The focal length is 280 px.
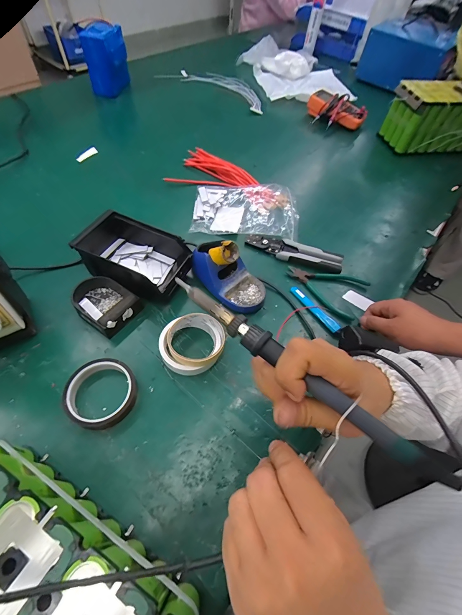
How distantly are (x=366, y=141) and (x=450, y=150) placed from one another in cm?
25.9

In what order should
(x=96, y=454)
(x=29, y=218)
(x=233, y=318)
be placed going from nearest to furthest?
(x=233, y=318)
(x=96, y=454)
(x=29, y=218)

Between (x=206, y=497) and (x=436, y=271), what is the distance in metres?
1.574

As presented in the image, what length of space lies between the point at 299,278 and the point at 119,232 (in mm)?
354

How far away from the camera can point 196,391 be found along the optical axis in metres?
0.414

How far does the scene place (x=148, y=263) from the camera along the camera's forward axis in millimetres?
516

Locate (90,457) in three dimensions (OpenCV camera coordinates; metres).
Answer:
(-0.177, 0.188, 0.358)

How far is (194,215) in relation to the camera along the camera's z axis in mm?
610

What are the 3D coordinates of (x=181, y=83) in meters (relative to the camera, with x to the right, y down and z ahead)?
(-0.167, -0.763, 0.970)

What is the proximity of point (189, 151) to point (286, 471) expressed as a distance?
0.756 metres

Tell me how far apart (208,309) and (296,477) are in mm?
132

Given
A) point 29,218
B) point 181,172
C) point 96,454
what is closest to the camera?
point 96,454

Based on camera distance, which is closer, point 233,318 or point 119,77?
point 233,318

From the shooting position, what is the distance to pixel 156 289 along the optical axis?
44.7cm

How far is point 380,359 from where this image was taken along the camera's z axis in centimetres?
28.3

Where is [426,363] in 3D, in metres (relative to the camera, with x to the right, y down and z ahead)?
(0.213, 0.061, 0.311)

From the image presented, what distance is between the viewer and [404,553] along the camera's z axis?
25.5 cm

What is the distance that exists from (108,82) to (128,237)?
64.6cm

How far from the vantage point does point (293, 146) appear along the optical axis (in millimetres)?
781

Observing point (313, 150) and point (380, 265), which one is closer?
point (380, 265)

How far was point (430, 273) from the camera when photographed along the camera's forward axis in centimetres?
144.7

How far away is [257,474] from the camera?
0.182 metres
